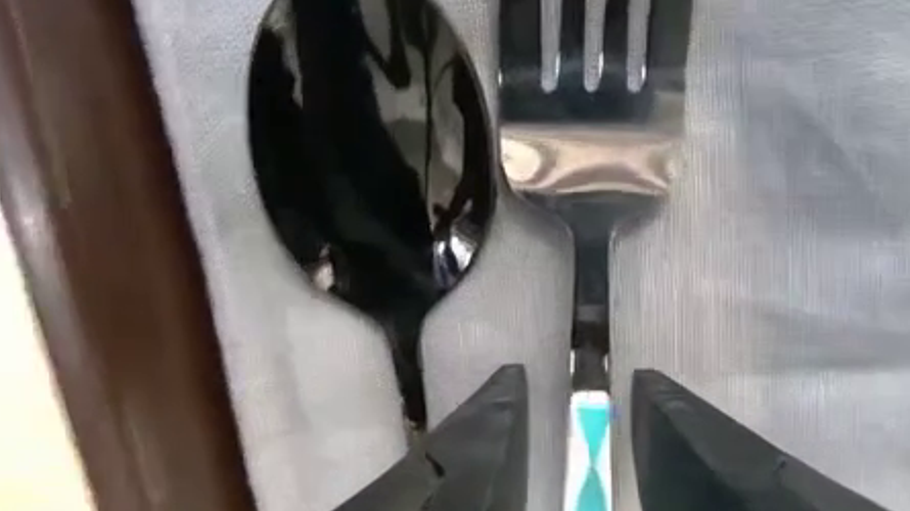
Teleop check: in the wrist view, should I jog up or down to line up with the spoon at 367,152, and how far in cm? Just the number. Count up as positive.
4.1
Teleop check: in the wrist view, should I jog up or down to line up with the fork at 577,140, and how far in cm? Just the number. Positive means up.
4.2
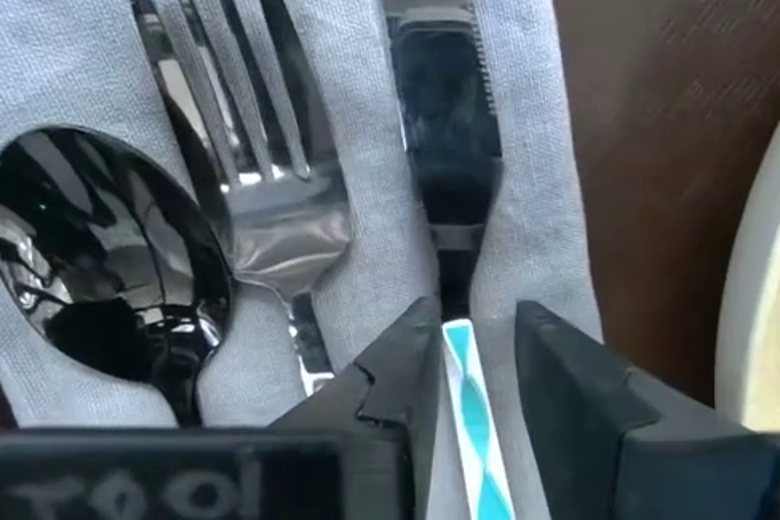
Teleop check: in the wrist view, should I jog up or down to line up with the knife at 437,98, and how far in cm? Just the number. Use signs: + is up.
4.6
Teleop check: in the wrist view, should I jog up or down to line up with the napkin at 553,135, and how far in cm? Just the number. Use signs: + is up.
3.9
